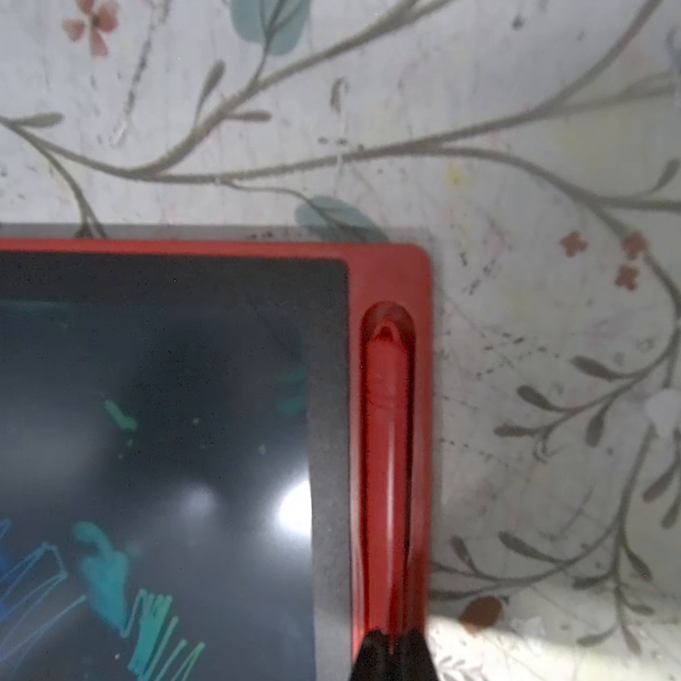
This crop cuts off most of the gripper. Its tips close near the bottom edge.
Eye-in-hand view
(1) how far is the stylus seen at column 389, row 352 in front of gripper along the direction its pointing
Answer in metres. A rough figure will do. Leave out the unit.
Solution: 0.02
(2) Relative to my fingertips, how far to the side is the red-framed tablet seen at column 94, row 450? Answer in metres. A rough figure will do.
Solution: 0.07 left
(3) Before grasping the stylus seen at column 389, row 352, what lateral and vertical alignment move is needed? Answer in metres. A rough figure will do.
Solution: 0.00 left, 0.06 up
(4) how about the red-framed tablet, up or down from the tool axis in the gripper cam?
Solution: up
